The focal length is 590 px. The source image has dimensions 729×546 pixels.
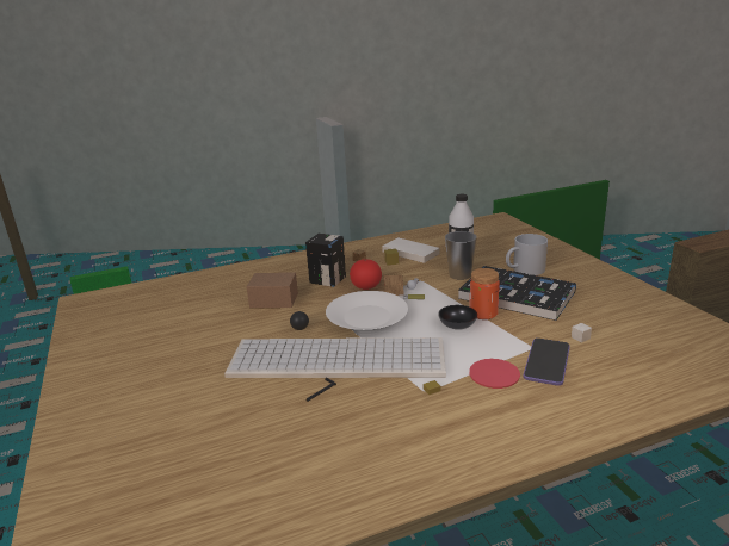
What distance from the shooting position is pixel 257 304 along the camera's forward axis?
1.432 m

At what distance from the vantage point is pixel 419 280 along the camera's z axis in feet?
5.020

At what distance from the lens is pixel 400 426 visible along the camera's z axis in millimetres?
1009

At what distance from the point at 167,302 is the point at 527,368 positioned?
35.32 inches

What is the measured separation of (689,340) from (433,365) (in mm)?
537

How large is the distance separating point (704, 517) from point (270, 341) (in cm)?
163.0

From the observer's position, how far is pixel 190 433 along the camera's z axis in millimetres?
1021

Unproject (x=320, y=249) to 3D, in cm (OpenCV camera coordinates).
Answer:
(-11.2, -5.9, 149.1)

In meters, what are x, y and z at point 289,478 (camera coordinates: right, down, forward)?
(-0.116, 0.318, 0.910)

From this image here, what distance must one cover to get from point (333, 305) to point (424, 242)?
491 millimetres

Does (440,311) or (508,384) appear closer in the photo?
(508,384)

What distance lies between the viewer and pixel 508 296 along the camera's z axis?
1374 mm

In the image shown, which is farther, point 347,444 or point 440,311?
point 440,311

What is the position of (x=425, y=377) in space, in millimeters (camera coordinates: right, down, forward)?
(117, 201, 1131)

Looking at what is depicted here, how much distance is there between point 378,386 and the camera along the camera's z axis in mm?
1116

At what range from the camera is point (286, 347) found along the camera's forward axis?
1.229 metres

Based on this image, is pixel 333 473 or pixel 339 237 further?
pixel 339 237

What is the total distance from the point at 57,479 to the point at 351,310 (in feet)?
2.258

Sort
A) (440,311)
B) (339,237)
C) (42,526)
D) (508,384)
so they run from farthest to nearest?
1. (339,237)
2. (440,311)
3. (508,384)
4. (42,526)

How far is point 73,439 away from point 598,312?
109.7cm

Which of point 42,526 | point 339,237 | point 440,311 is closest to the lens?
point 42,526

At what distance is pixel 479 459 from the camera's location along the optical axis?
0.927 metres

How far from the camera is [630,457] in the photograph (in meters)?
2.210
